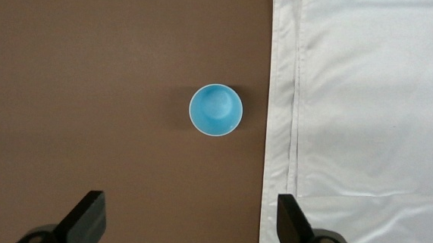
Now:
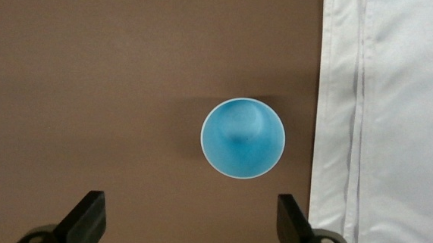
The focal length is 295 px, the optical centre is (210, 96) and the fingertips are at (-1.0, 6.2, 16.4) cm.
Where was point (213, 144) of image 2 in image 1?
[198, 118]
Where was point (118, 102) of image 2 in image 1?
[129, 91]
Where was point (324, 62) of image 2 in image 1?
[273, 62]
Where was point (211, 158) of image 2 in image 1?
[198, 126]
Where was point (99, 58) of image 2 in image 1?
[117, 59]
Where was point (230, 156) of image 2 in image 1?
[209, 125]
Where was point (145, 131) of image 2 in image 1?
[149, 111]
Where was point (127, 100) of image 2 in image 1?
[136, 89]
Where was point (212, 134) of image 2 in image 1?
[197, 111]
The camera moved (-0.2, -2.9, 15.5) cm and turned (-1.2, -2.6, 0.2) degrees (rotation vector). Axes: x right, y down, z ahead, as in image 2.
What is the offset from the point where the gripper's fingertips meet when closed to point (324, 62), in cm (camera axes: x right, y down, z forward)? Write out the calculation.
In image 1: (273, 62)
Lens distortion: small
With the camera's turn undone = (273, 62) rotated by (1.2, 2.6, -0.2) degrees = (287, 55)
Shift in x = 287 - 324 = -37 px
Pixels from centre = 287 - 210 = 77 px
Depth = (focal length · move right - pixels from centre · move ahead) / shift = (295 · (-0.2) - 77 · 15.5) / (-37) = (-59 - 1193.5) / (-37) = -1252.5 / (-37) = 33.9 cm
Right of the camera = (x - centre x) · depth / focal length = (324 - 210) · 33.9 / 295 = 13.1 cm
Down from the camera = (y - centre y) · depth / focal length = (62 - 96) · 33.9 / 295 = -3.9 cm
Offset = (right, down, depth) - fingertips = (13.1, -3.9, 33.9) - (-1.0, 6.2, 16.4) = (14.1, -10.1, 17.5) cm
Between the fingers? no
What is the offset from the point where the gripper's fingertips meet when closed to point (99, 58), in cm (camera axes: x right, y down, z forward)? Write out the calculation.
In image 1: (117, 59)
Lens distortion: small
With the camera's turn undone = (117, 59) rotated by (1.2, 2.6, -0.2) degrees = (131, 54)
Shift in x = 131 - 99 = 32 px
Pixels from centre = 131 - 210 = -79 px
Depth = (focal length · move right - pixels from centre · move ahead) / shift = (295 · (-0.2) - (-79) · 15.5) / 32 = (-59 - (-1224.5)) / 32 = 1165.5 / 32 = 36.4 cm
Right of the camera = (x - centre x) · depth / focal length = (99 - 210) · 36.4 / 295 = -13.7 cm
Down from the camera = (y - centre y) · depth / focal length = (58 - 96) · 36.4 / 295 = -4.7 cm
Offset = (right, down, depth) - fingertips = (-13.7, -4.7, 36.4) - (-1.0, 6.2, 16.4) = (-12.7, -10.9, 20.0) cm
Between the fingers? no
